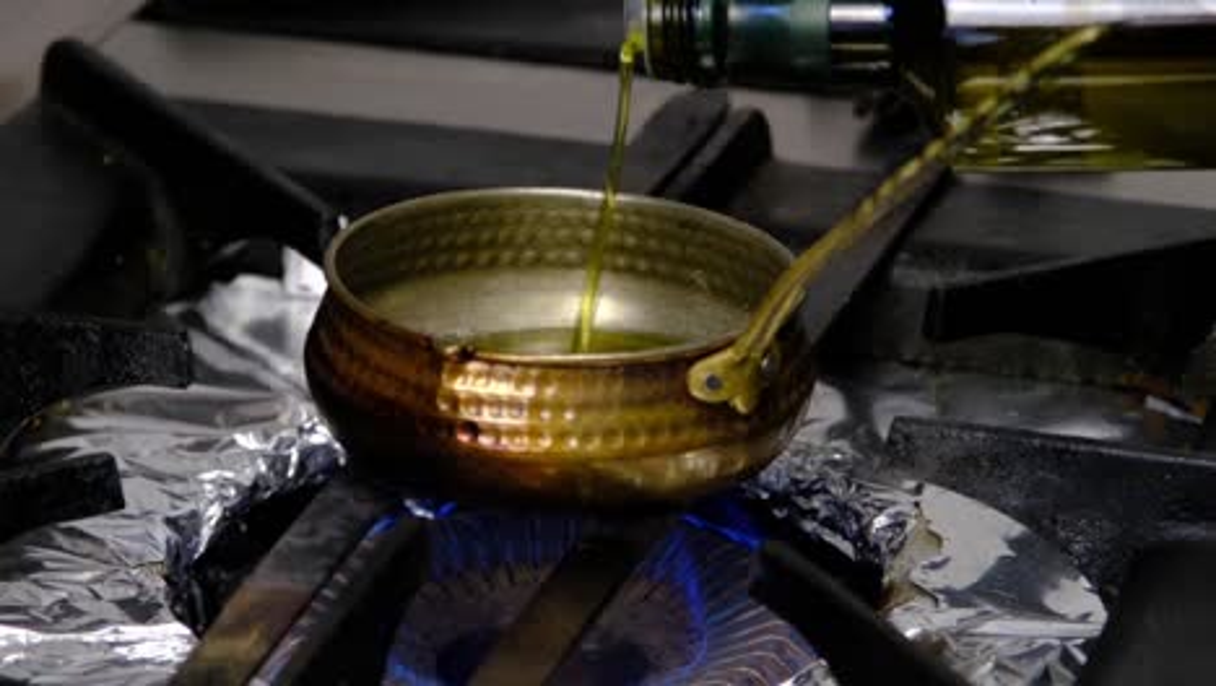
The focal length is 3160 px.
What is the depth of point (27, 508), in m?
0.951
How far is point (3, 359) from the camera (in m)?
1.011
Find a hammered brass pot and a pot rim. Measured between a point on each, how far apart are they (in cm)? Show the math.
Hammered brass pot: at (533, 393), depth ≈ 87.1 cm
Pot rim: at (533, 359), depth ≈ 86.9 cm
Gap in the image plane ≈ 0.9 cm
Depth gap = 87.1 - 86.9 = 0.2 cm
Total distance = √(gap in the image plane² + depth gap²) = √(0.9² + 0.2²) = 0.9 cm
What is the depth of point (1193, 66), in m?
1.029
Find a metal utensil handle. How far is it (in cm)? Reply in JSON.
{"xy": [861, 224], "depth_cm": 86.4}
